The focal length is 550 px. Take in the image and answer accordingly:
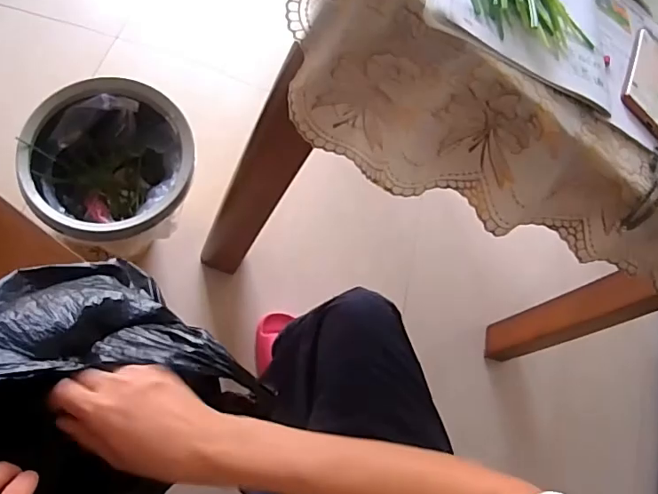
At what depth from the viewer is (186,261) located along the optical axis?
102.7 centimetres

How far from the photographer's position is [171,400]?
0.319m

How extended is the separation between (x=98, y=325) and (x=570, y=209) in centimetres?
40.6

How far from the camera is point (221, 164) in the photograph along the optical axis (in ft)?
3.773

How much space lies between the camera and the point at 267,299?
1031 mm

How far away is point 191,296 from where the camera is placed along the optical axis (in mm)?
1012

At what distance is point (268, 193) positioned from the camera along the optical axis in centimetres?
74.9

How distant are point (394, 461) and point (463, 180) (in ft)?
0.906

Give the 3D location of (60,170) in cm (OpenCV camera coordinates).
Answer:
(-44.2, -13.0, 82.0)

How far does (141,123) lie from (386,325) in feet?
1.775

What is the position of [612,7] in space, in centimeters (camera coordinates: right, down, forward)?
(31.5, -26.8, 50.8)

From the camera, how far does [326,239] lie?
44.57 inches

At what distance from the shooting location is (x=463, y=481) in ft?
0.996

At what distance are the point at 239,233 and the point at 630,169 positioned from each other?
60.2cm

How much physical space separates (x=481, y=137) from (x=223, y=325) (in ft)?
2.271

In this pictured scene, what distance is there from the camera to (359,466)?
12.28 inches

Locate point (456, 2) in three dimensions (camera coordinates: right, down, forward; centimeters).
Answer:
(10.1, -19.3, 39.3)
